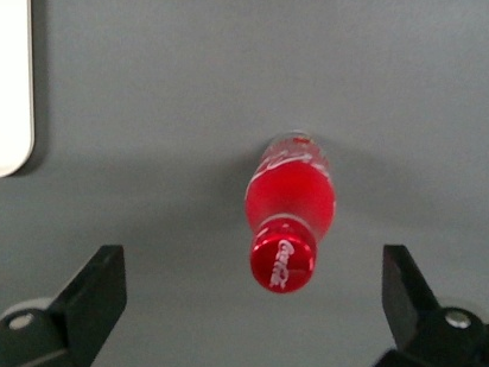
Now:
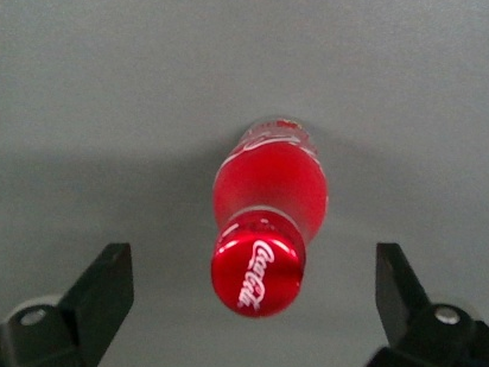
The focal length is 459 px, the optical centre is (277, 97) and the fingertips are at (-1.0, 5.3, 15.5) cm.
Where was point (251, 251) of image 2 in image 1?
[278, 247]
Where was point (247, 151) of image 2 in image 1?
[270, 169]
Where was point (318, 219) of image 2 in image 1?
[328, 221]
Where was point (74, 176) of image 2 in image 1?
[125, 188]
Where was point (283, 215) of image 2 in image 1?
[299, 221]
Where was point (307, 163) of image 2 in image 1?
[318, 177]
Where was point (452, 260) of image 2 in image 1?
[449, 247]
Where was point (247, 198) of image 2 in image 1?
[273, 208]
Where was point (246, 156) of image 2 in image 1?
[270, 173]
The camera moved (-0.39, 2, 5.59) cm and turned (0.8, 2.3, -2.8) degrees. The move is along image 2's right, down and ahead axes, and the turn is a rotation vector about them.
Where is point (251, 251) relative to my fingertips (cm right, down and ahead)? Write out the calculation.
In image 1: (278, 247)
Lens distortion: small
With the camera's turn undone = (278, 247) rotated by (-0.8, -2.3, 2.8) degrees = (252, 254)
Disparity in y = 254 - 251 = 3 px, too small to triangulate
Depth ≈ 13.0 cm
Right of the camera = (x - centre x) · depth / focal length = (251 - 277) · 13.0 / 459 = -0.7 cm
Down from the camera = (y - centre y) · depth / focal length = (251 - 97) · 13.0 / 459 = 4.4 cm
Offset = (right, down, depth) - fingertips = (-0.7, 4.4, 13.0) - (-1.0, 5.3, 15.5) = (0.3, -0.9, -2.5) cm
Is that point where the fingertips would close? maybe
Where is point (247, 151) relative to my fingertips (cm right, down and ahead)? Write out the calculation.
In image 1: (270, 169)
Lens distortion: small
With the camera's turn undone = (270, 169) rotated by (-0.8, -2.3, 2.8) degrees = (248, 175)
Disparity in y = 175 - 151 = 24 px
Pixels from centre = 175 - 97 = 78 px
Depth = (focal length · move down - pixels from centre · move ahead) / disparity = (459 · 2 - 78 · 5.59) / 24 = (918 - 436.02) / 24 = 481.98 / 24 = 20.1 cm
Right of the camera = (x - centre x) · depth / focal length = (247 - 277) · 20.1 / 459 = -1.3 cm
Down from the camera = (y - centre y) · depth / focal length = (151 - 97) · 20.1 / 459 = 2.4 cm
Offset = (right, down, depth) - fingertips = (-1.3, 2.4, 20.1) - (-1.0, 5.3, 15.5) = (-0.3, -2.9, 4.6) cm
Is that point where the fingertips would close? no
